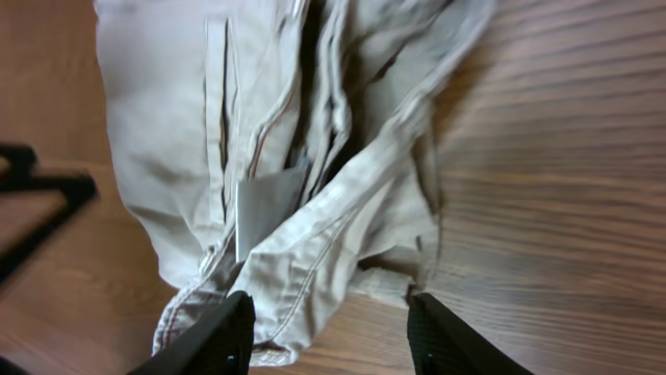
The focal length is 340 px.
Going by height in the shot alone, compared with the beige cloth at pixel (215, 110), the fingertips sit lower.
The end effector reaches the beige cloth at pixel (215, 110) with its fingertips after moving 3.1 inches left, 0.9 inches up and 6.1 inches forward.
